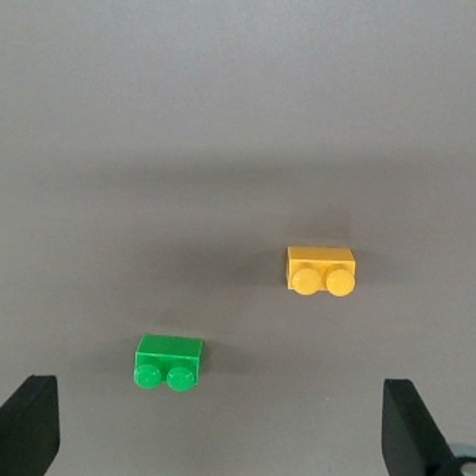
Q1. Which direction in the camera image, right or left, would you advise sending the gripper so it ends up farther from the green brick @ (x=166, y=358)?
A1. Right.

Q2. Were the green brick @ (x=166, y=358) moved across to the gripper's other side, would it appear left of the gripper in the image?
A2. No.

